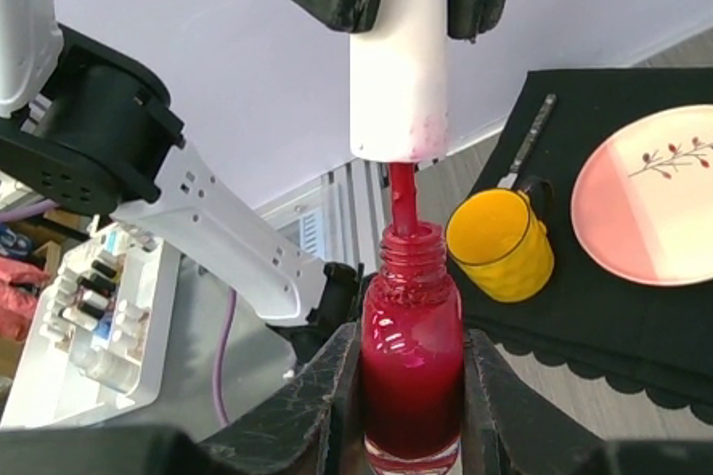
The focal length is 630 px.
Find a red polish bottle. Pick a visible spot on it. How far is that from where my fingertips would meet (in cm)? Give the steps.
Where the fingertips would meet: pixel (417, 340), depth ≈ 14.9 cm
Red polish bottle: pixel (411, 361), depth ≈ 11.5 cm
Forward = object depth − fingertip depth = 11.5 − 14.9 = -3.4 cm
Right of the fingertips ≈ 0.0 cm
Down from the fingertips ≈ 0.0 cm
Straight-line distance = √(forward² + right² + down²) = √((-3.4)² + 0.0² + 0.0²) = 3.4 cm
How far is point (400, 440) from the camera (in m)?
0.124
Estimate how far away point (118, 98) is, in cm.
39.4
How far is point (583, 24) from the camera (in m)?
0.768
